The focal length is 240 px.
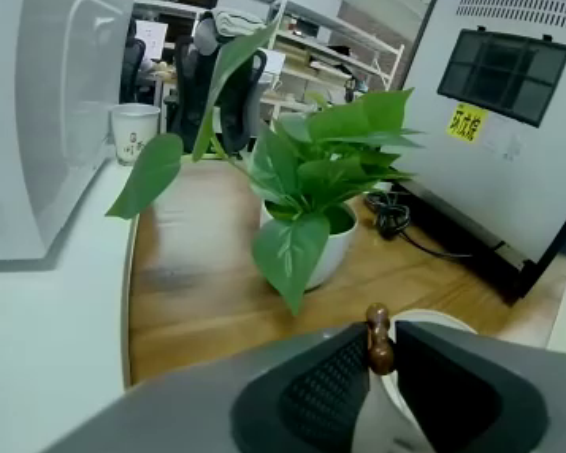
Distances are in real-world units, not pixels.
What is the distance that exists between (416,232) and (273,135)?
335 millimetres

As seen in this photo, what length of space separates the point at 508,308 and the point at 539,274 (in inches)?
2.94

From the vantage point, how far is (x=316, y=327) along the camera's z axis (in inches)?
8.79

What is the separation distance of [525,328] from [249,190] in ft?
1.63

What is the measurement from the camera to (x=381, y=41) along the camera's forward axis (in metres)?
2.75

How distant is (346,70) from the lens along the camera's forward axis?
2.97 m

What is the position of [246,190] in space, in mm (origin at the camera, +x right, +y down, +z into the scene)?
(-64, -61, 430)

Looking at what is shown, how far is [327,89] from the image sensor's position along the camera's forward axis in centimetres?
303.6

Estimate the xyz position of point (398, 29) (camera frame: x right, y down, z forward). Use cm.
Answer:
(171.2, -346.8, 303.4)

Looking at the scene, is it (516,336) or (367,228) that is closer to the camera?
(516,336)

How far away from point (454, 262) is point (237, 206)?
0.37 meters

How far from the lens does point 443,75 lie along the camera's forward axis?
31.5 cm

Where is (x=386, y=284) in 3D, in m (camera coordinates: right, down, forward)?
(0.127, 0.077, 0.282)

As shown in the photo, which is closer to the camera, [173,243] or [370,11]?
[173,243]

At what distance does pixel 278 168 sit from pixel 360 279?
17.1 cm

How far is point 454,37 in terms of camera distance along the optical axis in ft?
0.93

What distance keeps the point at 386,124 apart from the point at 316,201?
0.313 feet

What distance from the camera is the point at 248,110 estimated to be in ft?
4.89

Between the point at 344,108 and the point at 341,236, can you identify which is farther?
the point at 341,236

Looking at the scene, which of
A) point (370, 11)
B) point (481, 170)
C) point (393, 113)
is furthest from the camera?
point (370, 11)

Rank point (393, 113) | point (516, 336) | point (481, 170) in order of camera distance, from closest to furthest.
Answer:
1. point (393, 113)
2. point (516, 336)
3. point (481, 170)

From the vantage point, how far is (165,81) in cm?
165.7

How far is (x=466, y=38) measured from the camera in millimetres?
259
